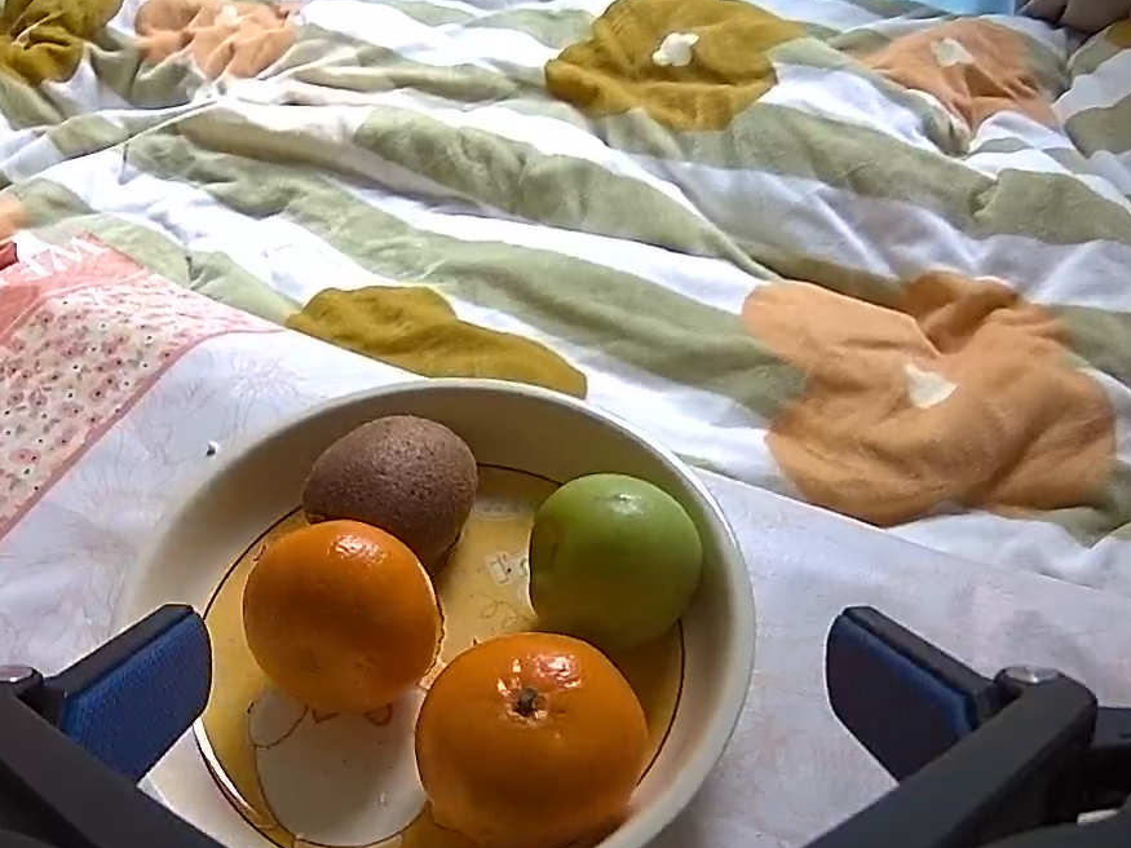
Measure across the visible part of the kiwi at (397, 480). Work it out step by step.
True size ≈ 5.3 cm
Edges: (325, 451), (470, 510)
Size in the image = √((470 − 325)² + (510 − 451)²) = 157 px
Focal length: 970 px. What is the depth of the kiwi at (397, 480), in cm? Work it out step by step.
Depth = focal length × true size / size in the image = 970 × 5.3 / 157 = 32.7 cm
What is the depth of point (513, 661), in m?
0.25
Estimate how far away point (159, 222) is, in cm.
92.0
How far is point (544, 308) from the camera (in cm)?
72.7
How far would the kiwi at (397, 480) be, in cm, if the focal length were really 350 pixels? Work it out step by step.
Depth = focal length × true size / size in the image = 350 × 5.3 / 157 = 11.8 cm
